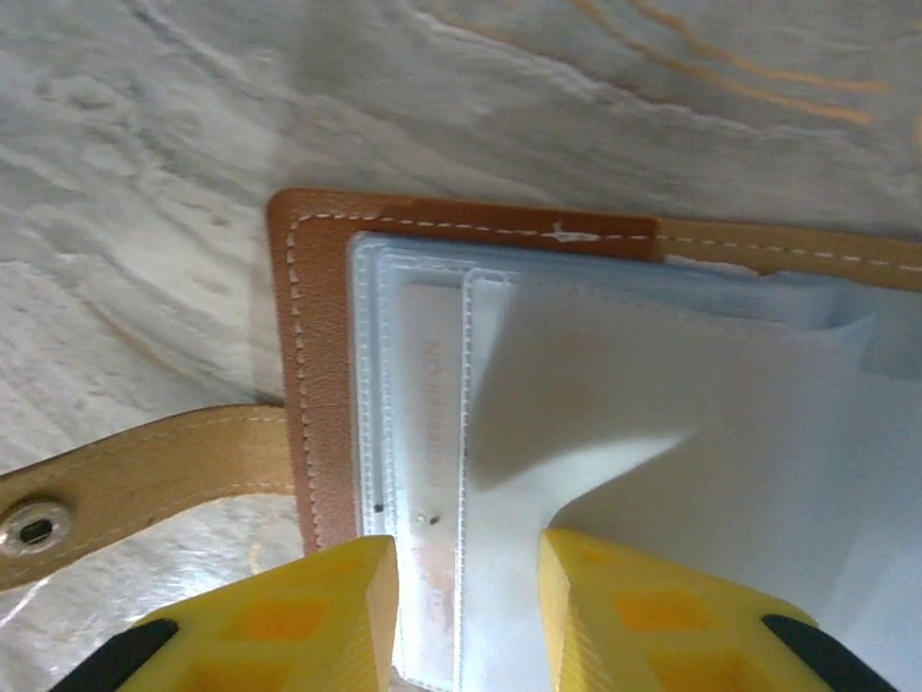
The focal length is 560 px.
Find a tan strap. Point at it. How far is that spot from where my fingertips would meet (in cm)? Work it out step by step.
Where the fingertips would meet: pixel (469, 559), depth ≈ 9.3 cm
Tan strap: pixel (126, 482), depth ≈ 10.2 cm
Ahead = object depth - fingertip depth = 10.2 - 9.3 = 0.9 cm
Right of the fingertips ≈ -6.3 cm
Down from the fingertips ≈ -1.1 cm
Straight-line distance = √(ahead² + right² + down²) = √(0.9² + (-6.3)² + (-1.1)²) = 6.5 cm
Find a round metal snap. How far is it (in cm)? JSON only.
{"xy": [36, 525], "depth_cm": 9.4}
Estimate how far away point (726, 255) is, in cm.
7.8
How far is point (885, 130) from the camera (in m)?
0.069
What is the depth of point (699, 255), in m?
0.078
